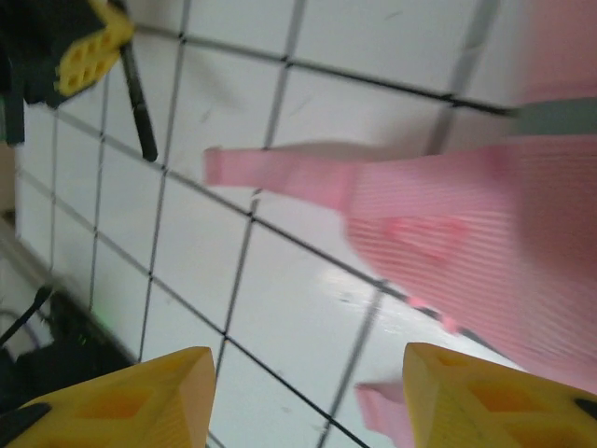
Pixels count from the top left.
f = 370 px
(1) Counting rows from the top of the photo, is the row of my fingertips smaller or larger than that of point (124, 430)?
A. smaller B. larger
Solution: A
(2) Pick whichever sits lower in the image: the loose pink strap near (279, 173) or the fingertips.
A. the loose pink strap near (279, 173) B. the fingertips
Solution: B
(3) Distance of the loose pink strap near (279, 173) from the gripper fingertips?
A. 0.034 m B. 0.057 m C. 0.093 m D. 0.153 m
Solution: D
